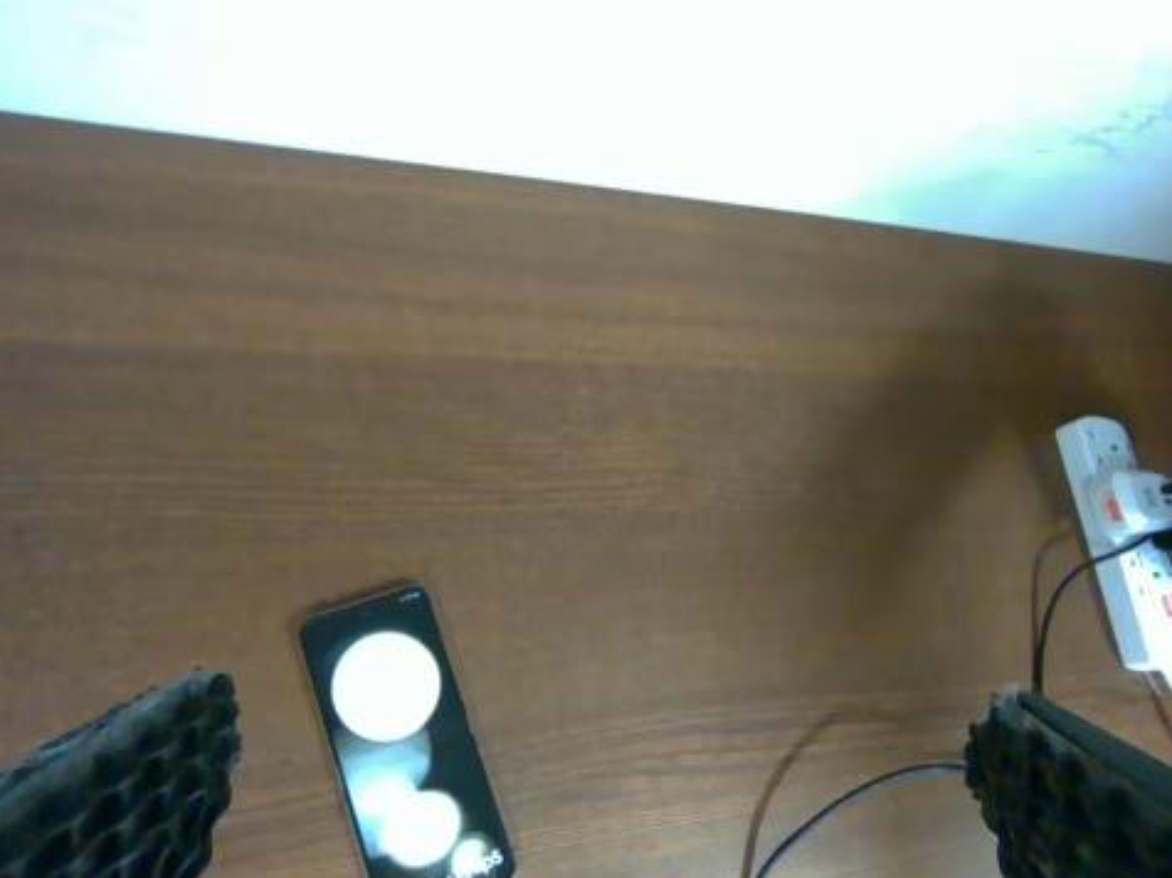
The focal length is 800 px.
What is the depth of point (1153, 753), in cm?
61.4
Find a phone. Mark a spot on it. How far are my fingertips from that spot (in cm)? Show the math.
Where the fingertips would meet: pixel (614, 728), depth ≈ 9.5 cm
Phone: pixel (393, 716), depth ≈ 42.7 cm
Ahead = object depth - fingertip depth = 42.7 - 9.5 = 33.2 cm
Right of the fingertips ≈ -12.2 cm
Down from the fingertips ≈ 11.1 cm
Total distance = sqrt(ahead^2 + right^2 + down^2) = sqrt(33.2^2 + (-12.2)^2 + 11.1^2) = 37.1 cm
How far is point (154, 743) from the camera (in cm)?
8.0
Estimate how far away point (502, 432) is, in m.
0.514
